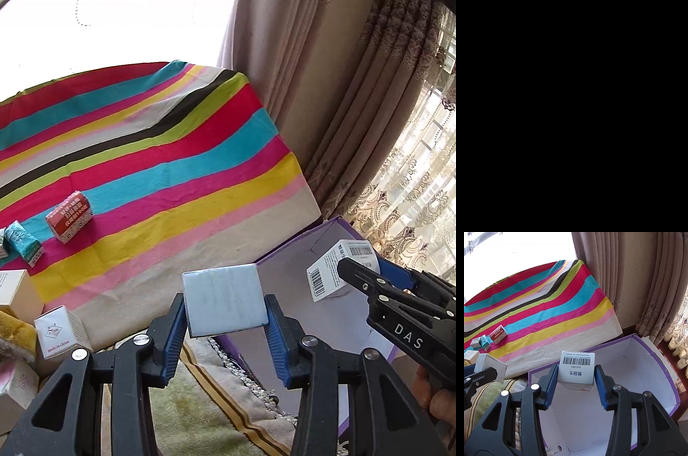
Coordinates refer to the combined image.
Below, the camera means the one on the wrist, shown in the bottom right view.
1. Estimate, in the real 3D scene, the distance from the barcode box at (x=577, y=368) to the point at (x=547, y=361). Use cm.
14.9 cm
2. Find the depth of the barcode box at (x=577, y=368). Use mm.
113 mm
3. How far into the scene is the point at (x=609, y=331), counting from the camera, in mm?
282 mm
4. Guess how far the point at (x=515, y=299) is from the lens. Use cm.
51.1 cm
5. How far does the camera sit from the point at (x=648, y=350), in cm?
23.1 cm
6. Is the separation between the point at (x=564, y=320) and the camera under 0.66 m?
yes
